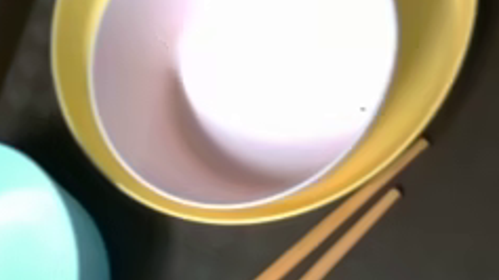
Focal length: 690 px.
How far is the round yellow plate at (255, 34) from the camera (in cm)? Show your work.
Physical size ~ 18.4 cm
Opposite edges: (53, 34), (470, 34)
Size in pixels = 470 - 53 = 417 px
Distance from the camera = focal length * physical size / size in pixels = 690 * 18.4 / 417 = 30.4 cm
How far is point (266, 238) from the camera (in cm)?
28.9
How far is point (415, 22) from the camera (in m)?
0.276
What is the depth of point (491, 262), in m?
0.259
